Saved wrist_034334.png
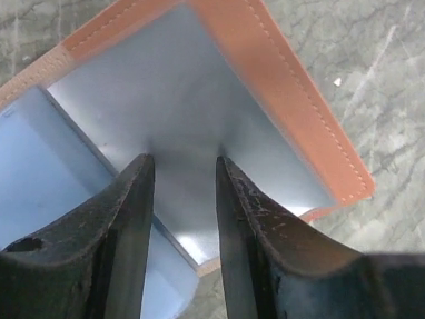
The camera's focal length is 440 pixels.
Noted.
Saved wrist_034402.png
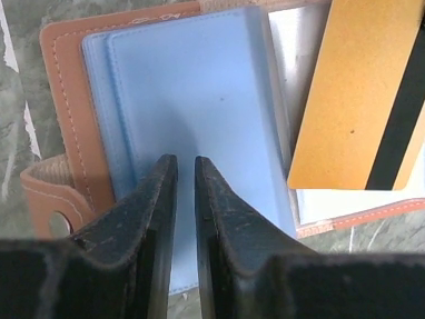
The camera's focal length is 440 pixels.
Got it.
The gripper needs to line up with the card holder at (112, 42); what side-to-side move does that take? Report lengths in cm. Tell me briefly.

For the card holder at (112, 42): 2.6 centimeters left.

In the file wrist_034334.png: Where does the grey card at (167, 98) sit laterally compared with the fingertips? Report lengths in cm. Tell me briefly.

Looks like 0.9 centimeters left.

